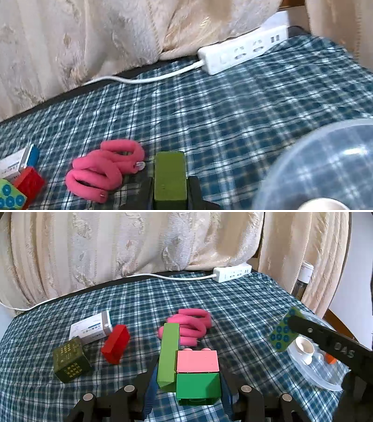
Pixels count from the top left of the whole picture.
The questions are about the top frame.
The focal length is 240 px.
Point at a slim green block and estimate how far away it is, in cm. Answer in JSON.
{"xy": [169, 190], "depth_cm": 10.8}
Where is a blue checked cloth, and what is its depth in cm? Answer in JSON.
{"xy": [248, 112], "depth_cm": 29.9}
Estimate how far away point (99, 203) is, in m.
0.251
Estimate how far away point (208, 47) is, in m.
0.396
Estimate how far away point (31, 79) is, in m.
0.519
